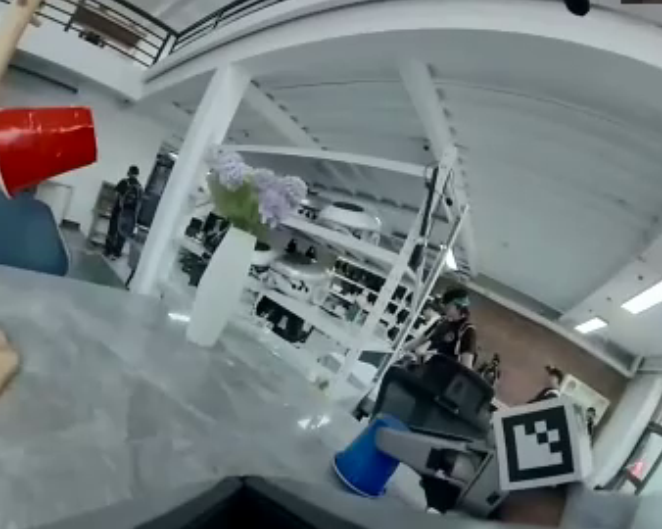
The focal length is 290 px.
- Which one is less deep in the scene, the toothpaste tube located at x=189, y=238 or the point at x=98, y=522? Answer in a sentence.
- I can't tell, because I don't see any toothpaste tube.
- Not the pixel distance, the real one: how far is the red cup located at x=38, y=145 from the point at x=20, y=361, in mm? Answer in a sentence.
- It's about 215 millimeters.
